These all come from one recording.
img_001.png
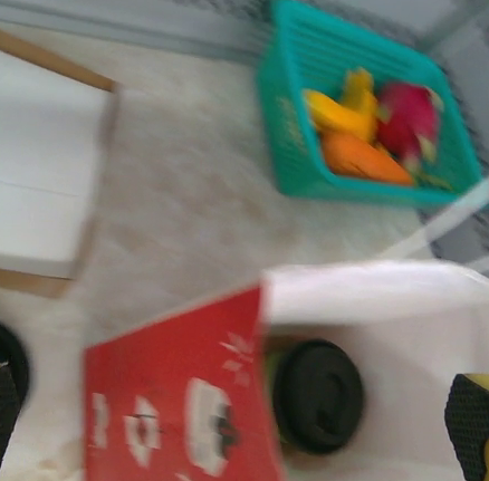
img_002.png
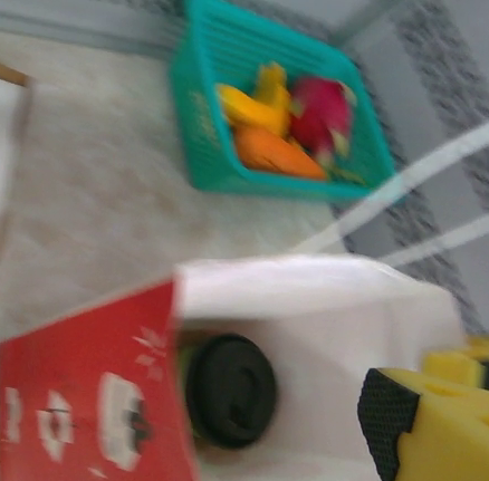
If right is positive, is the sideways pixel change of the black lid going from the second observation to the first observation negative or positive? positive
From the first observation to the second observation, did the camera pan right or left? right
